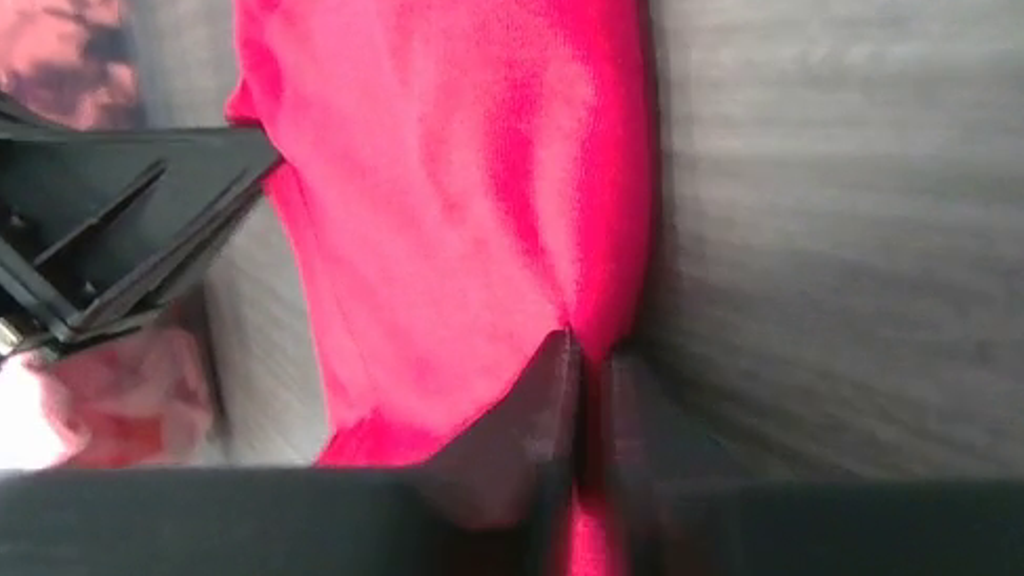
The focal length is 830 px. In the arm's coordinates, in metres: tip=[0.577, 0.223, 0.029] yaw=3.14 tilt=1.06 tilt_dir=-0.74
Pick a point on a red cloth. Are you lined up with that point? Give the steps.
Red cloth: at (440, 45)
Where the gripper would land if lowered straight down: (621, 341)
Error right in the picture ~ -0.035 m
Error up in the picture ~ 0.053 m
Picture right, in the arm's axes = (cos(yaw), sin(yaw)) = (cos(3.14), sin(3.14)) = (-1.000, 0.002)
Picture up, in the arm's axes = (-sin(yaw), cos(yaw)) = (-0.002, -1.000)
Move = error right * picture right + error up * picture up = -0.035 * (-1.000, 0.002) + 0.053 * (-0.002, -1.000) = (0.035, -0.053) m
New position = tip + move = (0.577, 0.223) + (0.035, -0.053) = (0.612, 0.170) m
Distance to move = sqrt(0.035**2 + (-0.053)**2) = 0.064 m
Lined up (within 0.02 m)? 0.064 >= 0.02, so no
